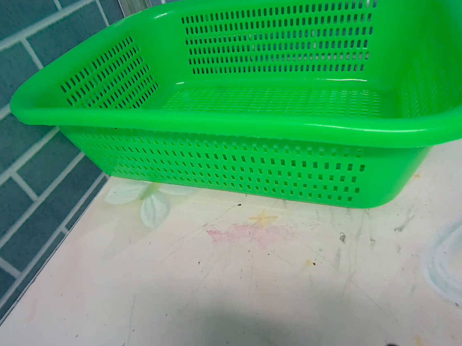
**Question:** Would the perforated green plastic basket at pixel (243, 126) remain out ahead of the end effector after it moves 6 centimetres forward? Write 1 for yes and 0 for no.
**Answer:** 1

